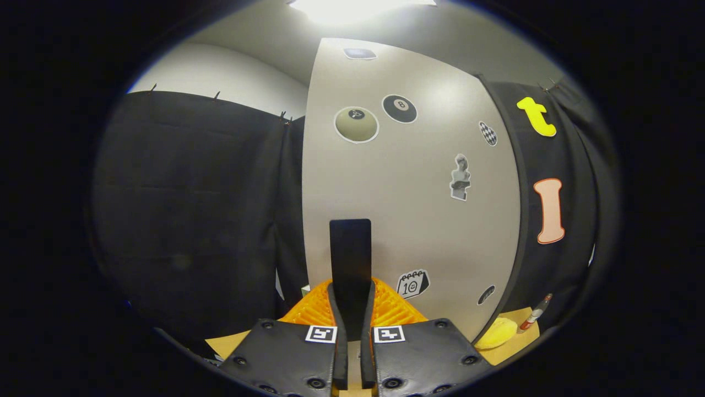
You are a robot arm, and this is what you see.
**Question:** Can you tell how much farther the camera is from the spot at [209, 185] than from the spot at [416, 218] in centimeters?
**Answer:** Around 49.2 centimeters

**Question:** What's the spatial distance between the spot at [290, 167] and the shoe cabinet door near [407, 209] in centimeters?
**Answer:** Around 99.6 centimeters

**Question:** closer to camera: the spot at [286, 182] or the spot at [380, 155]?
**Answer:** The spot at [380, 155]

**Question:** I'd like the distance from the camera to the shoe cabinet door near [407, 209]. Use centimeters.
**Answer:** Around 18.3 centimeters

